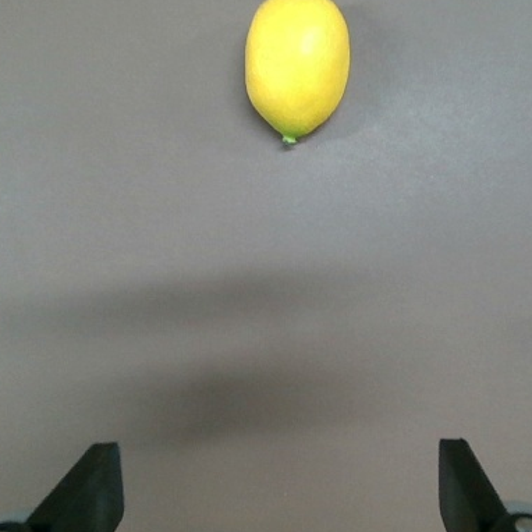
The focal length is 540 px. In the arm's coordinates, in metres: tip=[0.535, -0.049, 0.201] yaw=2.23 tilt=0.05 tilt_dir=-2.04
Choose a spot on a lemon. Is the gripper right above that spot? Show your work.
Lemon: at (300, 39)
Going straight down, the gripper lands at: (304, 316)
Offset right in the image ~ 0.001 m
Offset up in the image ~ 0.168 m
Image right, in the arm's axes = (cos(yaw), sin(yaw)) = (cos(2.23), sin(2.23)) = (-0.612, 0.790)
Image up, in the arm's axes = (-sin(yaw), cos(yaw)) = (-0.790, -0.612)
Move = offset right * image right + offset up * image up = 0.001 * (-0.612, 0.790) + 0.168 * (-0.790, -0.612) = (-0.133, -0.102) m
New position = tip + move = (0.535, -0.049) + (-0.133, -0.102) = (0.402, -0.151) m
Distance to move = sqrt((-0.133)**2 + (-0.102)**2) = 0.168 m
Lined up (within 0.02 m)? 0.168 >= 0.02, so no
